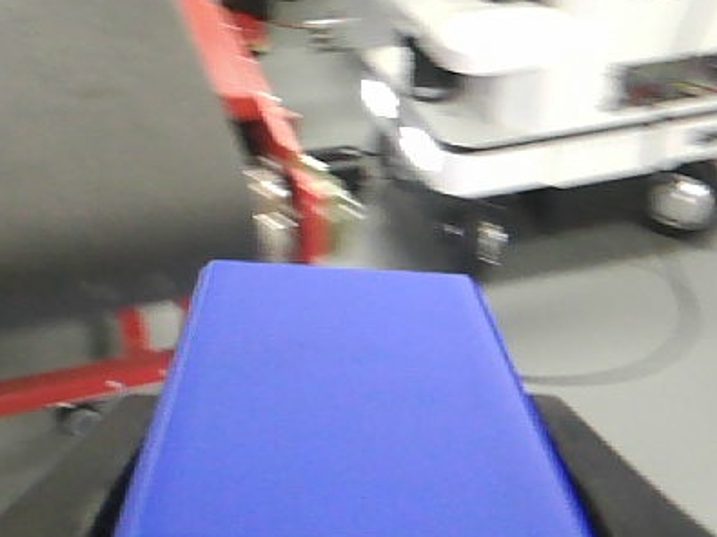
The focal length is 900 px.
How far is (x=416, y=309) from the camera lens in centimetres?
12.8

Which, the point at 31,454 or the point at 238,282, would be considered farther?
the point at 31,454

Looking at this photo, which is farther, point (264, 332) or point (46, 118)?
point (46, 118)

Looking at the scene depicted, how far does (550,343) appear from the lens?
170.7 centimetres

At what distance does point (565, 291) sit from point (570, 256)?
0.411 ft

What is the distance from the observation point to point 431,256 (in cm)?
192.8

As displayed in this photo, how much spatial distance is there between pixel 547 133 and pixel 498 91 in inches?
5.09

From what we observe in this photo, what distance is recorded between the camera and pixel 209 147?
2.149 feet

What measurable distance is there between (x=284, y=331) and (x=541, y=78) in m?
1.554

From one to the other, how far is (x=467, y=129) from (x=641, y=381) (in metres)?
0.553

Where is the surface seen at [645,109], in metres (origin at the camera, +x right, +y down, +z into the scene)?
(0.547, -0.304, 1.721)

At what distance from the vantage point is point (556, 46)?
155.3 centimetres

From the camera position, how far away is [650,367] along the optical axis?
5.449 ft

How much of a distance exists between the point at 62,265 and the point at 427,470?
20.84 inches

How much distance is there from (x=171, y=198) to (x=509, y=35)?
104.8 cm

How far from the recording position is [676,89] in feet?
5.641

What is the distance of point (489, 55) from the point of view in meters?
1.509

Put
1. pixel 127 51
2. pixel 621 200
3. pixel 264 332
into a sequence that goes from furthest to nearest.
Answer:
pixel 621 200 → pixel 127 51 → pixel 264 332

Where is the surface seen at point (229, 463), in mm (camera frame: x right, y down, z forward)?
(-13, 20, 92)

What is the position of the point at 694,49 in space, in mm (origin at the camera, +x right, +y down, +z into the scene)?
(621, -406, 1668)

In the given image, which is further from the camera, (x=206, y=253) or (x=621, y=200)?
(x=621, y=200)

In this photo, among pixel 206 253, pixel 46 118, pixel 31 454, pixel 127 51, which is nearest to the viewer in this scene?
pixel 206 253

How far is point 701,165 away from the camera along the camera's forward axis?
6.286ft
